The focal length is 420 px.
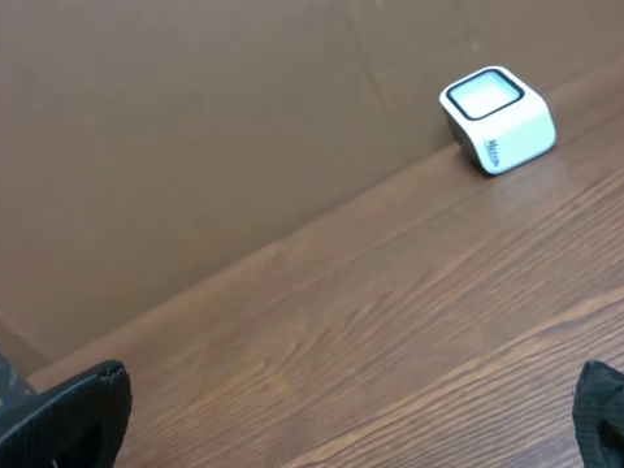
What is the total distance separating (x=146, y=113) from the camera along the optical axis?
0.569m

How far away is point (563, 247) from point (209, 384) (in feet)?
1.144

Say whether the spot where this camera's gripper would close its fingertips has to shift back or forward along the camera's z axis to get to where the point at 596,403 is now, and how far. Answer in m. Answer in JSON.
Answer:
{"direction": "back", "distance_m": 0.018}

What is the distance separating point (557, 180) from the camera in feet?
1.337

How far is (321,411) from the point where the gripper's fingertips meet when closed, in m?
0.248

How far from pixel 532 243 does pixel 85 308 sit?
63.4cm

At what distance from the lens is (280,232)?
651 millimetres

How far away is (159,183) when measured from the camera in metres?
0.607

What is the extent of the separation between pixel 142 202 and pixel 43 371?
12.04 inches

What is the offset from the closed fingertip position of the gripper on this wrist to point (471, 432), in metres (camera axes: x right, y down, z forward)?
(0.089, 0.086, 0.151)

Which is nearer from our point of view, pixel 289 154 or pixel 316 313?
pixel 316 313

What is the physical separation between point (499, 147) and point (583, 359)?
0.917 feet

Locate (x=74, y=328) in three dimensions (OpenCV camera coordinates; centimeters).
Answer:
(-36.7, 14.7, 68.4)

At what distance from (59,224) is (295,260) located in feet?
1.120

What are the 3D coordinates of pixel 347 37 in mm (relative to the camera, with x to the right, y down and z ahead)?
(48, -259, 553)

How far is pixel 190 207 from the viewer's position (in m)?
0.624

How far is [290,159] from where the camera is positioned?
23.98 inches

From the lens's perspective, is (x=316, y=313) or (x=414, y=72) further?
(x=414, y=72)

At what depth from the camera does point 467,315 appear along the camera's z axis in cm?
32.5

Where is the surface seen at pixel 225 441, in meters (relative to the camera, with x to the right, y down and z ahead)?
(-0.070, 0.169, 0.349)

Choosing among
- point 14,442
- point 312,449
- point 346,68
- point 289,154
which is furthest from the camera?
point 289,154

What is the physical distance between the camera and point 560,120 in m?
0.506

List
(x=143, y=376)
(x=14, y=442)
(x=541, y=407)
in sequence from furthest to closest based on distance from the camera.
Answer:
(x=143, y=376) > (x=541, y=407) > (x=14, y=442)

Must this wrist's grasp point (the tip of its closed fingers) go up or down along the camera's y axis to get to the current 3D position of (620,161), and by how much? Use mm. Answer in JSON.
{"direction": "up", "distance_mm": 104}

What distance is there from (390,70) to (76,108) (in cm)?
41.2

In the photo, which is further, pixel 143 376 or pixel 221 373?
pixel 143 376

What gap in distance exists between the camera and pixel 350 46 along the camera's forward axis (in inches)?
21.94
